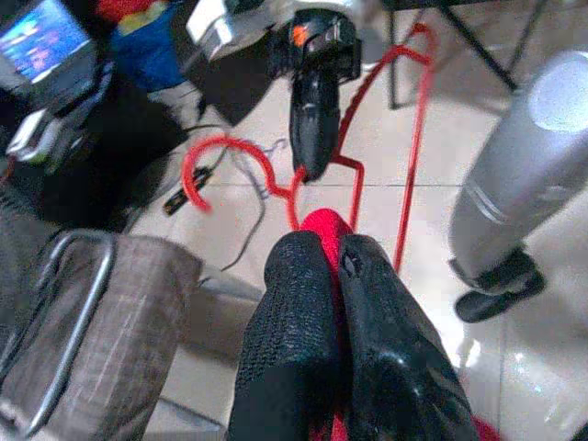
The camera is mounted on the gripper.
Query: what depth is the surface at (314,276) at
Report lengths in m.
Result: 0.071 m.
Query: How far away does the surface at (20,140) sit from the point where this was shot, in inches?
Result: 43.8 in.
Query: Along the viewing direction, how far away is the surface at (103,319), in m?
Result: 0.730 m.
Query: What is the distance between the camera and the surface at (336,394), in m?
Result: 0.061 m.
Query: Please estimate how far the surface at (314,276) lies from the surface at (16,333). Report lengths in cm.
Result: 98.7 cm.
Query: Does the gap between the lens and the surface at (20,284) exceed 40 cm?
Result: Yep.
